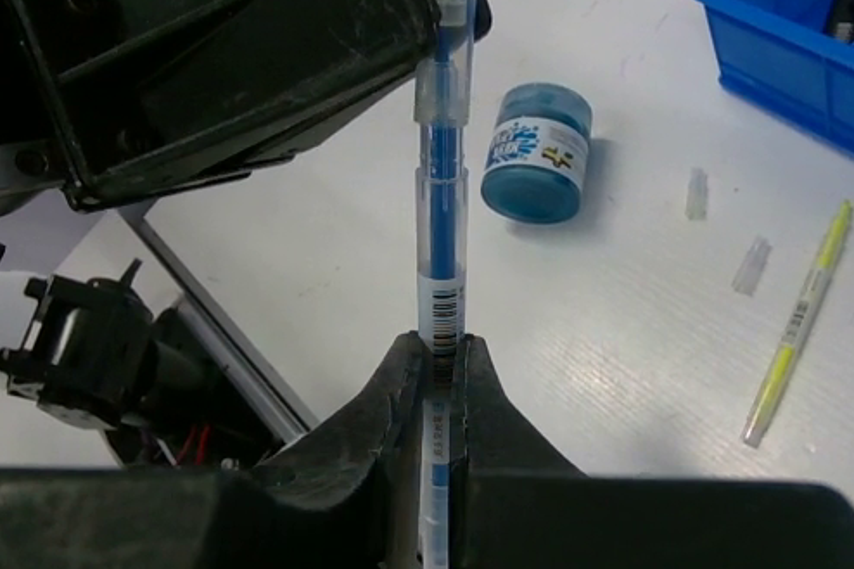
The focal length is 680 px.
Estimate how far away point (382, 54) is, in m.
0.113
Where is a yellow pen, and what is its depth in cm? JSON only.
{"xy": [811, 296], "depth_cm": 35.2}
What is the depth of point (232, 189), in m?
0.638
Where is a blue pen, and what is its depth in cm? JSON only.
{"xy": [443, 80], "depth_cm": 11.7}
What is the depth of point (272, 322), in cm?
53.4
